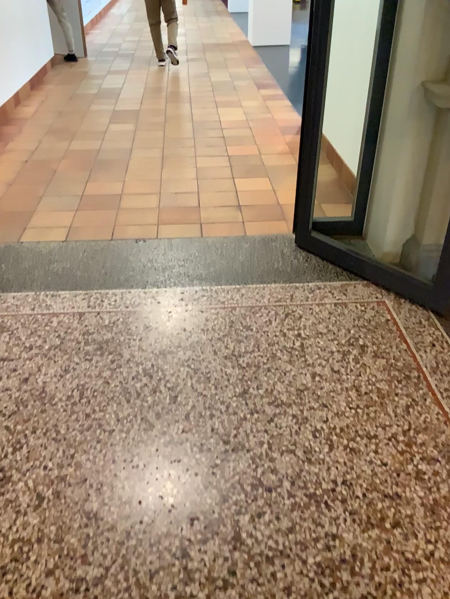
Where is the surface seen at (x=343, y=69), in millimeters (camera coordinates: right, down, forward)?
(748, -1461, 3621)

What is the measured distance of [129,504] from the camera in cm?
166

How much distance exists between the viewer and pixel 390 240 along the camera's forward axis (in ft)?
9.35

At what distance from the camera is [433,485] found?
1.73 meters

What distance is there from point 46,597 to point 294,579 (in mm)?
634

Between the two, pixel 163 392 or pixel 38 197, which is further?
pixel 38 197

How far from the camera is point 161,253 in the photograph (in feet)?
9.81

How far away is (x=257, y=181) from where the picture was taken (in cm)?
390

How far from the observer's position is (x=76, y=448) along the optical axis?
6.07 ft

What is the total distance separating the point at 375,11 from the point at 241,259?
1637 mm

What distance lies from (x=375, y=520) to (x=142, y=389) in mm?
924

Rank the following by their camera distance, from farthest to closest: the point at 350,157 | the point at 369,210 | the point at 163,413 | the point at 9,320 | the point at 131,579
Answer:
the point at 350,157 → the point at 369,210 → the point at 9,320 → the point at 163,413 → the point at 131,579

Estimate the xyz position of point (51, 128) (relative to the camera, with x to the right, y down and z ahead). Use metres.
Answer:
(-1.52, -1.50, 4.98)

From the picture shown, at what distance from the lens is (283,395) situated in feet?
6.80

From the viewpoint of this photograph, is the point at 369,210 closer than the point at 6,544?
No

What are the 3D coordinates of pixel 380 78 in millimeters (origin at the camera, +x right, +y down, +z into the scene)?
(705, -1009, 2592)

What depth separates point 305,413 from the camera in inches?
78.4

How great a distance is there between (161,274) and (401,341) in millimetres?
1178

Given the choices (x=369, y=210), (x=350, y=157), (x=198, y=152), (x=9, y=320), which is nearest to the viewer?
(x=9, y=320)

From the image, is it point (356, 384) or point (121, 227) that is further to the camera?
point (121, 227)

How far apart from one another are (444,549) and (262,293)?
139 cm

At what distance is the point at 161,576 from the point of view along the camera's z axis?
1.48 meters

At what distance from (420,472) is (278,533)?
0.51 metres
